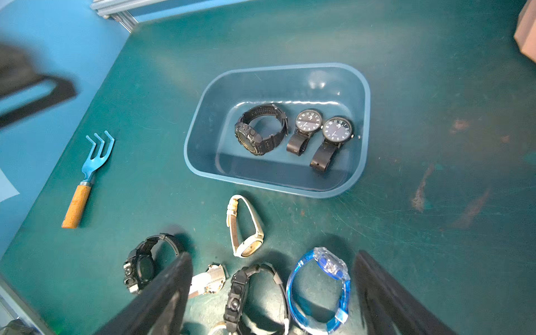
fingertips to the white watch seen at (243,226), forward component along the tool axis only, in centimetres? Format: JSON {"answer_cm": 14.8}
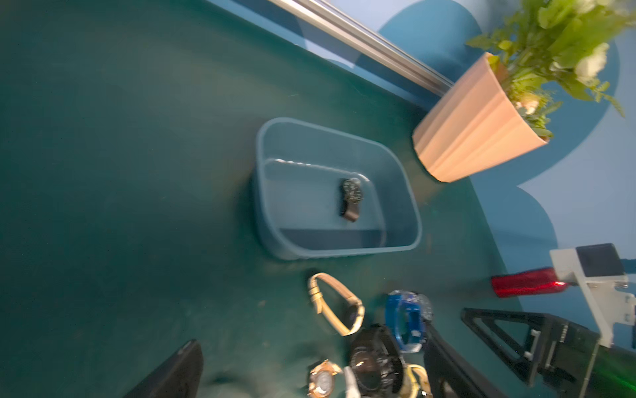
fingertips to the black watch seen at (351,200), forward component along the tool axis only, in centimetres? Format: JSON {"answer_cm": 24.2}
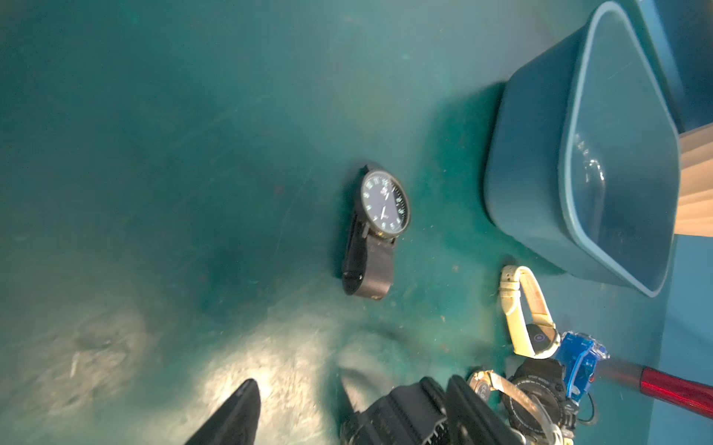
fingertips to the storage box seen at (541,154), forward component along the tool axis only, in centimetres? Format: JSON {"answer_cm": 10.3}
